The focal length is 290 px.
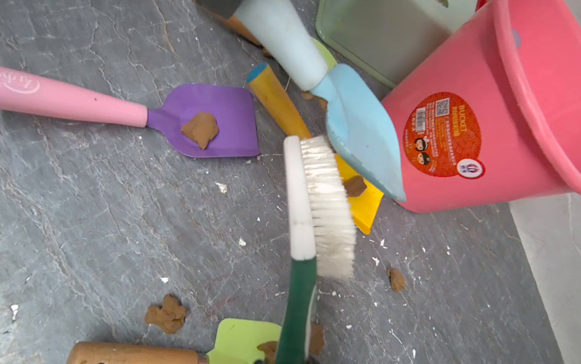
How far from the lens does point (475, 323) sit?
395 millimetres

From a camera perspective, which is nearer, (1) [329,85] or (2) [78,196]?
(1) [329,85]

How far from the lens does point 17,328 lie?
17.8cm

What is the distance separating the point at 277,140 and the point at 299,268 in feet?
0.741

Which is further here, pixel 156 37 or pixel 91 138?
pixel 156 37

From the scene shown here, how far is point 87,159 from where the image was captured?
22.5 centimetres

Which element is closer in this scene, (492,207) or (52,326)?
(52,326)

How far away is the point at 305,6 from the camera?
0.394 metres

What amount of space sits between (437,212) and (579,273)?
0.304 metres

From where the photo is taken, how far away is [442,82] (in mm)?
282

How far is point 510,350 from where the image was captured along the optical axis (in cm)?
41.7

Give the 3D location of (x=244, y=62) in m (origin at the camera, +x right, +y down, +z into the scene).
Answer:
(-0.049, -0.119, 0.322)

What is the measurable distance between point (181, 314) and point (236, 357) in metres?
0.060

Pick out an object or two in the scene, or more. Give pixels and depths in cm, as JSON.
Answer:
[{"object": "pink bucket", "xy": [517, 98], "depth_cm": 21.6}, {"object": "floor", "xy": [74, 241], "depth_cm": 20.6}, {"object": "green brush", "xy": [324, 202], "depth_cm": 12.3}]

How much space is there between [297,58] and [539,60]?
1.178 feet

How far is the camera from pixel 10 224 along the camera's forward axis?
0.192 metres

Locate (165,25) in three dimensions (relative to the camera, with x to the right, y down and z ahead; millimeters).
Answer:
(-120, -138, 290)

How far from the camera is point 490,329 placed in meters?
0.407
